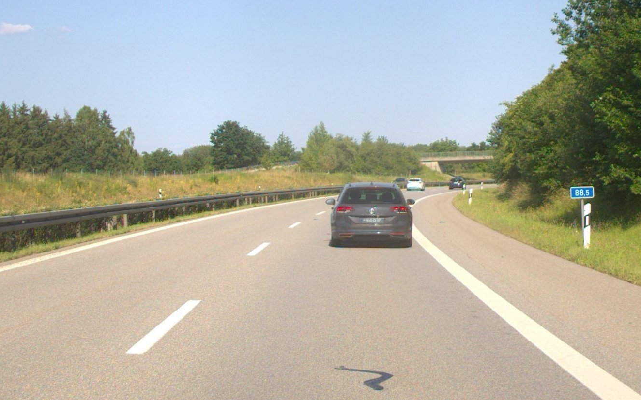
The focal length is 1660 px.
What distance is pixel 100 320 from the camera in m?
16.8

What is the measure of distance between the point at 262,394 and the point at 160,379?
1098 millimetres

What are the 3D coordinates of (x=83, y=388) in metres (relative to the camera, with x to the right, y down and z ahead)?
(-1.66, 1.31, 11.65)

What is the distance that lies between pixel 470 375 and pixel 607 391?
1.30 metres

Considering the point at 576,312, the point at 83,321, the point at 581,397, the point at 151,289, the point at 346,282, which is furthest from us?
the point at 346,282

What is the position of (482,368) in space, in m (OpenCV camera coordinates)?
(1.29, 1.33, 13.11)

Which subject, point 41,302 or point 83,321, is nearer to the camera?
point 83,321

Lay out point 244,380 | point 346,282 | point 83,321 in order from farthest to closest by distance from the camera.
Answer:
point 346,282 → point 83,321 → point 244,380

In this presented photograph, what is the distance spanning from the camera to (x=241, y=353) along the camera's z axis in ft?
46.0

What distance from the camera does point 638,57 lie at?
47010mm

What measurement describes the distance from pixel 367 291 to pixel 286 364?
8321 mm

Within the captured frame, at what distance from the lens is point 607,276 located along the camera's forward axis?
2465 cm

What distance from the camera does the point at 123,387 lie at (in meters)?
11.8

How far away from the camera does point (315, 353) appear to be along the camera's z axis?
14.1 meters

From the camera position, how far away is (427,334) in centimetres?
1576

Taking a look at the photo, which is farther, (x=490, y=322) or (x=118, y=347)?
(x=490, y=322)

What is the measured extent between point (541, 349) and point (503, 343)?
595 mm

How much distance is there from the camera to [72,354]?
1384 cm

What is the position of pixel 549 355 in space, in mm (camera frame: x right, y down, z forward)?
(1922, 1302, 13934)

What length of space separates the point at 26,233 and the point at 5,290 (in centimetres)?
1138

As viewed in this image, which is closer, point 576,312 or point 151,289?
point 576,312

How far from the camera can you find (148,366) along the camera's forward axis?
42.6ft

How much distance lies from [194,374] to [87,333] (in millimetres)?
3252
